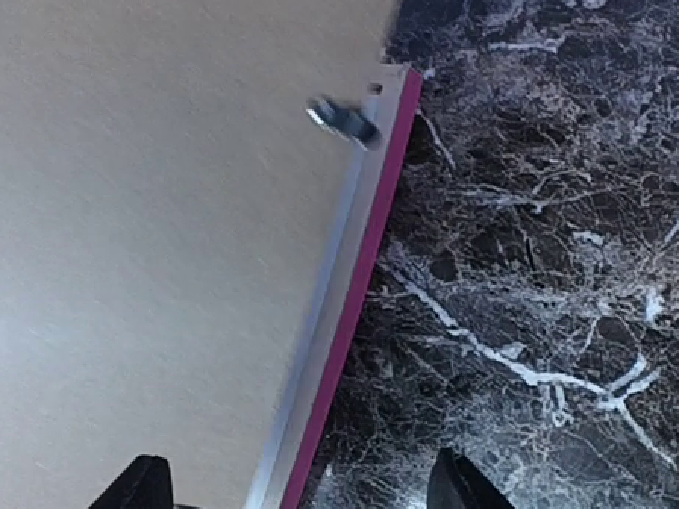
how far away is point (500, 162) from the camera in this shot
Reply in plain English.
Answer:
10.5 inches from the camera.
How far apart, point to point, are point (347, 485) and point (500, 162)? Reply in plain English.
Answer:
Approximately 8.2 inches.
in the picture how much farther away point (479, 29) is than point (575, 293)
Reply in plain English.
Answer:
Roughly 1.7 inches.
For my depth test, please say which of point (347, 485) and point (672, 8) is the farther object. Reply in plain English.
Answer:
Farther: point (347, 485)
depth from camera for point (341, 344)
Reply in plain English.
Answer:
Around 11.9 inches.
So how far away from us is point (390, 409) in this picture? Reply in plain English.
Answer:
About 11.4 inches.
